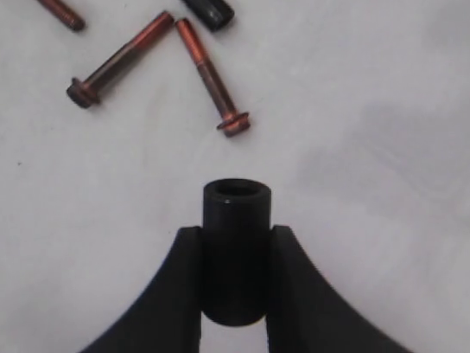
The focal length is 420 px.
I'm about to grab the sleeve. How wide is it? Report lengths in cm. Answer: approx. 1.7 cm
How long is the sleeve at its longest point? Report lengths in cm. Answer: approx. 3.9 cm
